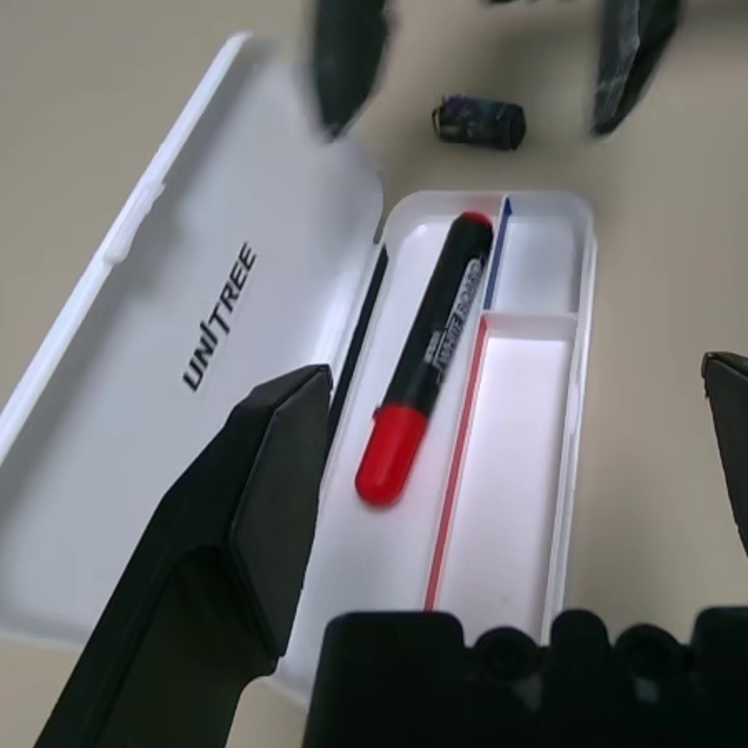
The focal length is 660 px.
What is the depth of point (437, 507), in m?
0.213
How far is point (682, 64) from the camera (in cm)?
32.6
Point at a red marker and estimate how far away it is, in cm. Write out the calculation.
Location: (402, 418)
Endpoints: (404, 350), (447, 367)
Size in the image = √((447 - 404)² + (367 - 350)²) = 46 px
Physical size ≈ 1.7 cm
Distance from the camera = focal length × physical size / size in the image = 660 × 1.7 / 46 = 24.4 cm
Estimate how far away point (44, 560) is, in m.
0.149
